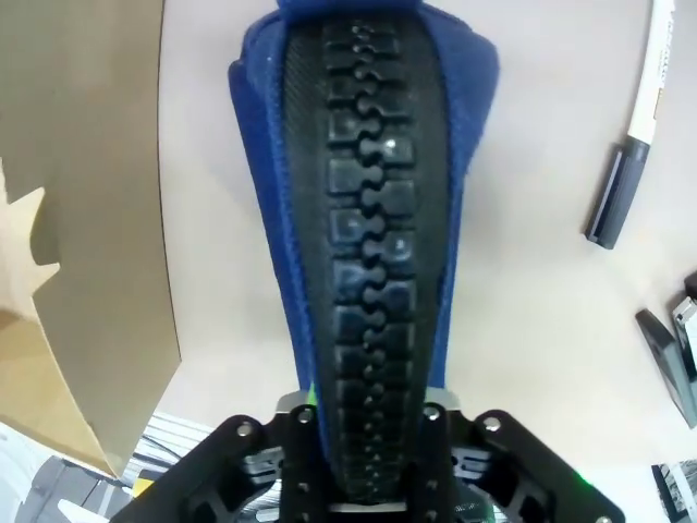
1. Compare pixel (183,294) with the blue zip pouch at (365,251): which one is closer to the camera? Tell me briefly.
The blue zip pouch at (365,251) is in front.
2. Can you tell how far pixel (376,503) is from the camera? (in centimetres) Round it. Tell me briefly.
It's roughly 9 centimetres from the lens.
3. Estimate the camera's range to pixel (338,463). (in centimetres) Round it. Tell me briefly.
Looks like 8 centimetres.
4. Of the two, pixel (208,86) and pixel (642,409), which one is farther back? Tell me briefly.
Pixel (642,409), it's more distant.
